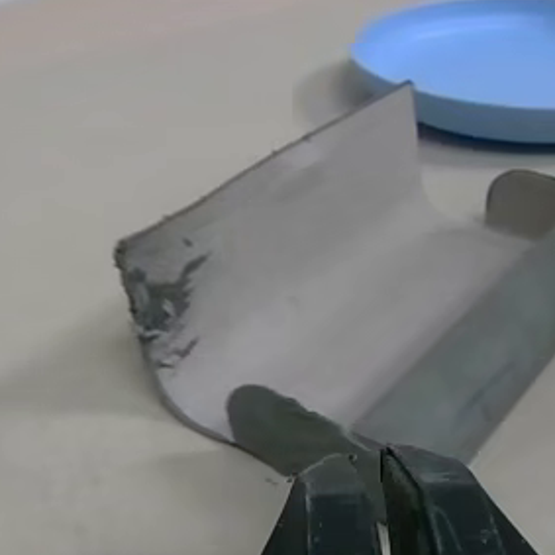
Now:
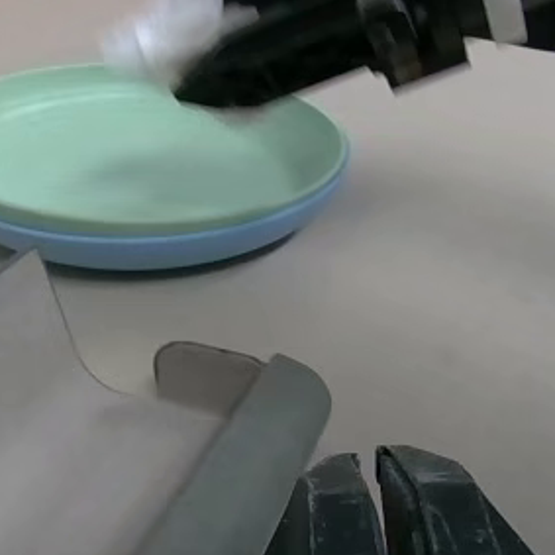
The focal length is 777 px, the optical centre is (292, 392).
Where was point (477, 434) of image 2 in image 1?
out of view
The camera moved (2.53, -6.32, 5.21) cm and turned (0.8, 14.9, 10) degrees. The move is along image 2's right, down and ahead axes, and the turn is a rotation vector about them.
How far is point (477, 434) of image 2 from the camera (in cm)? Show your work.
Same point in image 1: out of view, so can't triangulate
Depth ≈ 23.6 cm
